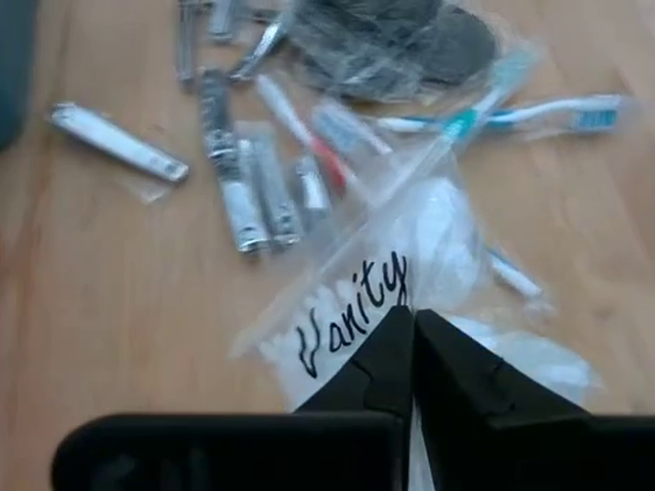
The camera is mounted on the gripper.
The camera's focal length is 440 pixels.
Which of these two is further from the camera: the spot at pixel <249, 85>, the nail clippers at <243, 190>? I'd go with the spot at pixel <249, 85>.
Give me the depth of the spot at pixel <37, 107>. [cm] The camera is 27.0 cm from the spot at pixel <37, 107>.
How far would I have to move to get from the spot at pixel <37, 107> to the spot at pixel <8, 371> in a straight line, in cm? Somewhere around 15.2 cm.
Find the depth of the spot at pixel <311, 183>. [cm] Approximately 24.1 cm.
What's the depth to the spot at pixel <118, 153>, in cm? About 24.8 cm.
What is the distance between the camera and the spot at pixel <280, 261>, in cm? 23.2 cm.
